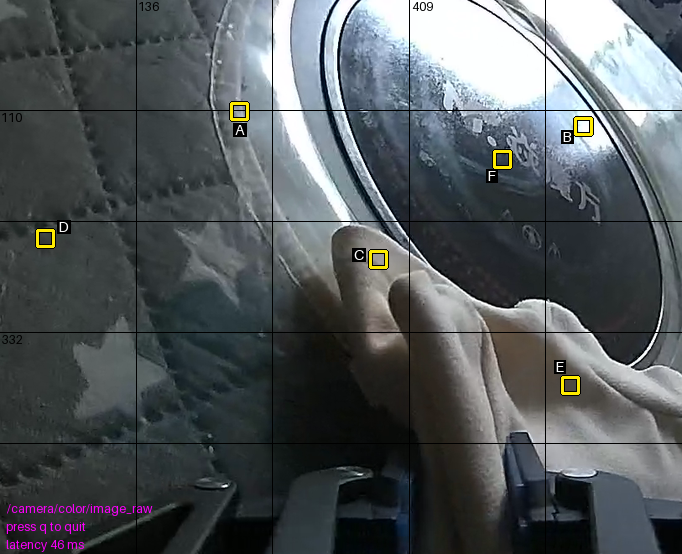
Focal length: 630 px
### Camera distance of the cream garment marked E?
189 mm

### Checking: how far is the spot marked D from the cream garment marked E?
161 mm

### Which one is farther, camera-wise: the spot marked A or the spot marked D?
the spot marked A

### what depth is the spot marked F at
278 mm

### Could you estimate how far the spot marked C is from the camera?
179 mm

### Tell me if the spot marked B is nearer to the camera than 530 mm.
yep

